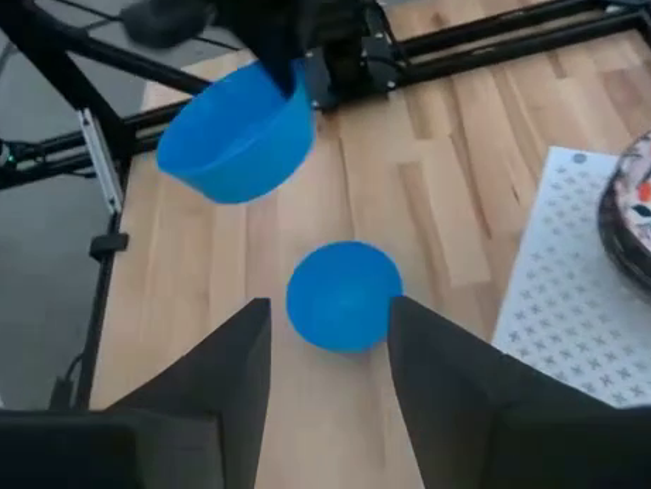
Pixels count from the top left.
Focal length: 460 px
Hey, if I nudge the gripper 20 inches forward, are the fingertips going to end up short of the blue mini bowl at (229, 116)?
no

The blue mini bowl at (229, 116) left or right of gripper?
left

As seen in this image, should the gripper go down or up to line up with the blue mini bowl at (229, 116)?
up

